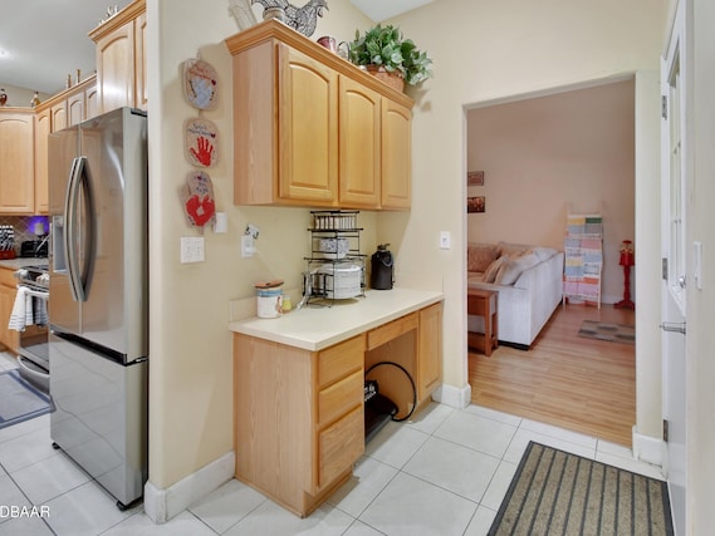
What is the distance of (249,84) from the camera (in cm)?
187

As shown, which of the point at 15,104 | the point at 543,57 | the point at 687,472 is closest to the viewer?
the point at 687,472

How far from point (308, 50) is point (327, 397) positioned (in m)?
1.66

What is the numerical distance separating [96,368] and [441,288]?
2.12m

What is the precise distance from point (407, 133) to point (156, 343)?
6.96ft

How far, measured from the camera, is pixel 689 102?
130 centimetres

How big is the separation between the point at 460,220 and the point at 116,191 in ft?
6.69

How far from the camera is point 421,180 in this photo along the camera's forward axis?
288 cm

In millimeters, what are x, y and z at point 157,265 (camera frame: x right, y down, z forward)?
(-851, -11, 1656)

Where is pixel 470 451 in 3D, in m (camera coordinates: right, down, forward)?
(0.65, 1.05, 2.25)

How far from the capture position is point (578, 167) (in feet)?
21.4

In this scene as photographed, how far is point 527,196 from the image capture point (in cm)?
696

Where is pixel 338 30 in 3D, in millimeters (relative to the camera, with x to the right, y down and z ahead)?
(-129, -1620, 2676)

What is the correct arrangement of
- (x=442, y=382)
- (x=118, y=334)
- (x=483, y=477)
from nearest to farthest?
(x=118, y=334)
(x=483, y=477)
(x=442, y=382)

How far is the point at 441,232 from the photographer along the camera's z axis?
2.80 metres

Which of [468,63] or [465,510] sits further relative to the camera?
[468,63]

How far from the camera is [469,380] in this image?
128 inches

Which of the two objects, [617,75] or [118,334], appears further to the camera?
[617,75]

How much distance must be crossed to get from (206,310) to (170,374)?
32 centimetres

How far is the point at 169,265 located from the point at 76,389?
0.94 metres

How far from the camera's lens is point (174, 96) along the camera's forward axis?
1.67 m

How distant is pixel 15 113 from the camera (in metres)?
3.90

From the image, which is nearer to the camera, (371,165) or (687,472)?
(687,472)
